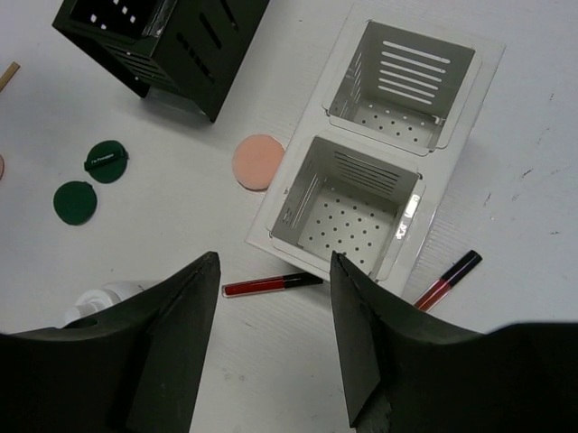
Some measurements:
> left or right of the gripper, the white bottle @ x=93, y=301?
left
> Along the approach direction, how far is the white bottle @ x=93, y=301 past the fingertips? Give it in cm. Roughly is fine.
3cm
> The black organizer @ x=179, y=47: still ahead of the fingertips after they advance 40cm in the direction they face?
no
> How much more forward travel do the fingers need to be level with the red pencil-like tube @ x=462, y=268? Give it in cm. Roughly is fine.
9cm
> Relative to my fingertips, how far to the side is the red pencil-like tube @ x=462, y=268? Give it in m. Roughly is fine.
0.16m to the right
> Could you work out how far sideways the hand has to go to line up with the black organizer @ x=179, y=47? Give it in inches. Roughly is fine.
4in to the left
